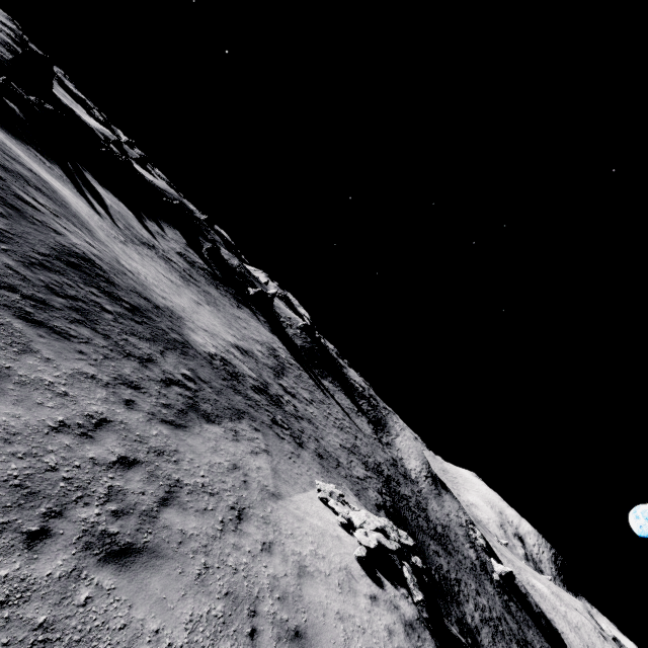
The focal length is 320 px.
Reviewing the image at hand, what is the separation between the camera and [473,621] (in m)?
30.1

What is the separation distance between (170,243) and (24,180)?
2994 centimetres

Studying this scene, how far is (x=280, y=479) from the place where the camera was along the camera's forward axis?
40.1 feet

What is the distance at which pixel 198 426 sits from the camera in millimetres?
10352

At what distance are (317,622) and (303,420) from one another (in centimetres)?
1892

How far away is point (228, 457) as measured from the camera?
1025cm

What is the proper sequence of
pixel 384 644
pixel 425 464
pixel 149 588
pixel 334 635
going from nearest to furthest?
pixel 149 588
pixel 334 635
pixel 384 644
pixel 425 464

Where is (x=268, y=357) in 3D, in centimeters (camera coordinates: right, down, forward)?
(-619, 380, 3634)

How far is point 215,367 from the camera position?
52.5 feet

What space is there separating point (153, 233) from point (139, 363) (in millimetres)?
33208

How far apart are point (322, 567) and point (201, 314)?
1986cm

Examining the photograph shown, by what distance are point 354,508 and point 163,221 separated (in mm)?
47857

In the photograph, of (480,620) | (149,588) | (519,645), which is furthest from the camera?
(519,645)

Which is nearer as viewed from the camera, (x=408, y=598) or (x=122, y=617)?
(x=122, y=617)

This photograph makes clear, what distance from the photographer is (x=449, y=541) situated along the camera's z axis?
43219 mm

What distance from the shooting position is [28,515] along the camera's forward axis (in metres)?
4.64

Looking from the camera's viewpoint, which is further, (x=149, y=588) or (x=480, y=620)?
(x=480, y=620)

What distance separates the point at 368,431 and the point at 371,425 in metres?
6.31

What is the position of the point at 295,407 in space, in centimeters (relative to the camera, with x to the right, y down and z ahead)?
(-245, 708, 2747)

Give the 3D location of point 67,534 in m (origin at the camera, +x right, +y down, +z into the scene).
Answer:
(-3.86, 3.16, 4.87)

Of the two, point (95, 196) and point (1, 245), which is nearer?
point (1, 245)

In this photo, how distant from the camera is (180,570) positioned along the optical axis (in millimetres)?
5875

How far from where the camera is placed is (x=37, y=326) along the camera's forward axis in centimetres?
777
